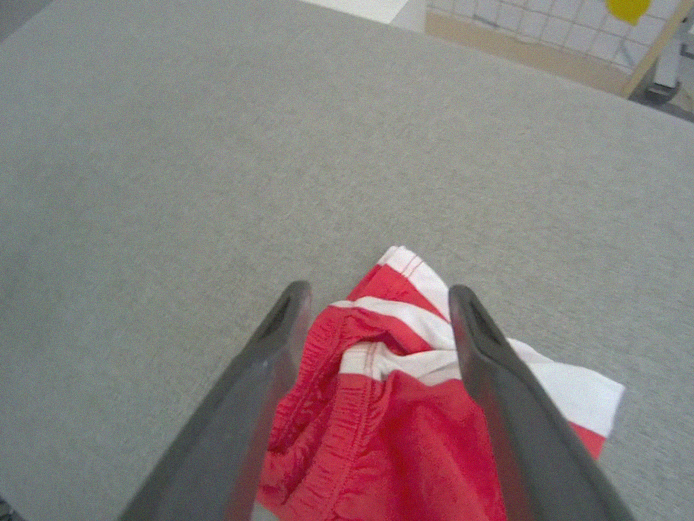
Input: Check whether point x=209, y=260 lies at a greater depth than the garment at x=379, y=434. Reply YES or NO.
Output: YES.
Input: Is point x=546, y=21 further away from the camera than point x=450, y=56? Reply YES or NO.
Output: YES.
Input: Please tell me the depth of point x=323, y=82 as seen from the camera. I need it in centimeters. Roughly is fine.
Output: 32 cm.
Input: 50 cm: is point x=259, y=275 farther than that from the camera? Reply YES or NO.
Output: NO.
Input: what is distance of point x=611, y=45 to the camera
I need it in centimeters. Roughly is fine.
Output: 64 cm.
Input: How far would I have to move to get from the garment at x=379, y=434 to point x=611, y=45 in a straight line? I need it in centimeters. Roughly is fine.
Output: 84 cm.
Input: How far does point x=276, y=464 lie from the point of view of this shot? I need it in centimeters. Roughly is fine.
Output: 18 cm.
